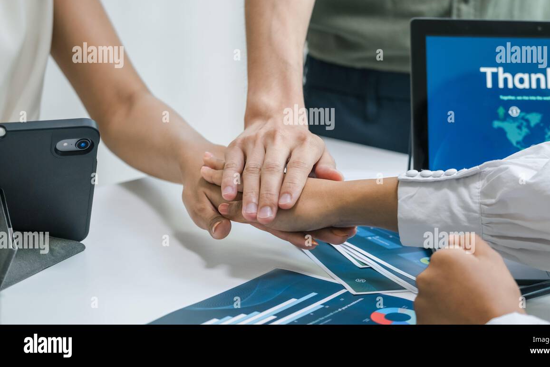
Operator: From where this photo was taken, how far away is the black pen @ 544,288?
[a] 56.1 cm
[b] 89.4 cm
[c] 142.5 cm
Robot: [b]
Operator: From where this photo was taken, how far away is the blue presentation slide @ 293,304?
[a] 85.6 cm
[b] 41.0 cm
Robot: [a]
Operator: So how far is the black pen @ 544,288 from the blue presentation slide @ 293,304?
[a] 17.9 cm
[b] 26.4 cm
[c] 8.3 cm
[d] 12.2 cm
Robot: [b]
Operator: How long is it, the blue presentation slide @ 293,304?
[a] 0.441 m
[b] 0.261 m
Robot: [b]
